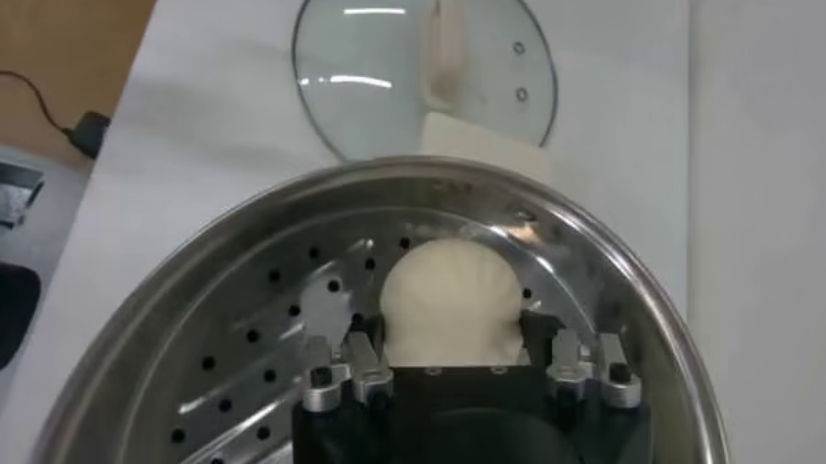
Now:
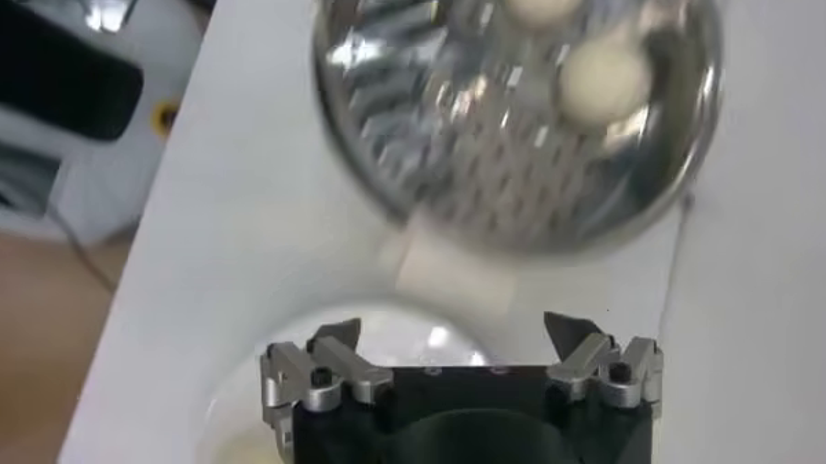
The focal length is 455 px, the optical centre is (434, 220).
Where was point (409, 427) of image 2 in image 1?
on the gripper
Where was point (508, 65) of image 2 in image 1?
hidden
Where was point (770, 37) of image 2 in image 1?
[750, 239]
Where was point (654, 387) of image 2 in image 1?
moved
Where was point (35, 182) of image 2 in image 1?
out of view
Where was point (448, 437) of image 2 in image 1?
on the gripper
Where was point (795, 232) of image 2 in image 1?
out of view
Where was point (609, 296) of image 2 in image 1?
out of view
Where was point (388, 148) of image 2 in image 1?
out of view
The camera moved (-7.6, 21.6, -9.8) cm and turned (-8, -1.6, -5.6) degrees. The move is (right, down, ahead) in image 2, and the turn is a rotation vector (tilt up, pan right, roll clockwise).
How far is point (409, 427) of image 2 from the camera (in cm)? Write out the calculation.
In image 1: it moves with the camera, so can't triangulate
Estimated depth: about 13.3 cm
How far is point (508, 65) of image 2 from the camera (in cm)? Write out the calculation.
In image 1: hidden, so can't triangulate
Estimated depth: about 37.0 cm
